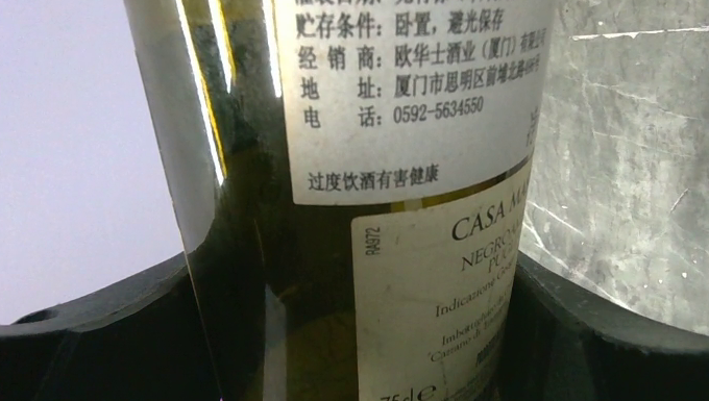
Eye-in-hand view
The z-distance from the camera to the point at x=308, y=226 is 2.6 inches.
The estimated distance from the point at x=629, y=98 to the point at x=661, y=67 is 1.0 inches.
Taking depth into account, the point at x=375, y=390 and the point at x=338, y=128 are 1.9 inches apart.
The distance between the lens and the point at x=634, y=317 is 3.1 inches.
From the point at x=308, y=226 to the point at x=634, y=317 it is 2.4 inches.
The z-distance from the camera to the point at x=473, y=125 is 2.4 inches.
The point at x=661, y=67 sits 10.5 inches from the camera.
